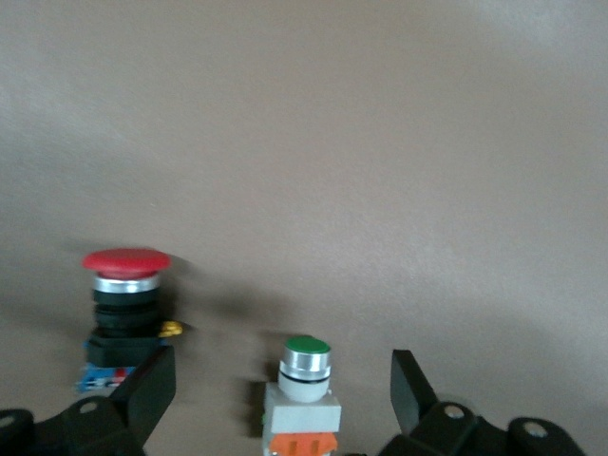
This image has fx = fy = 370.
Are my finger tips less than 0.06 m off from the red-looking cap? No
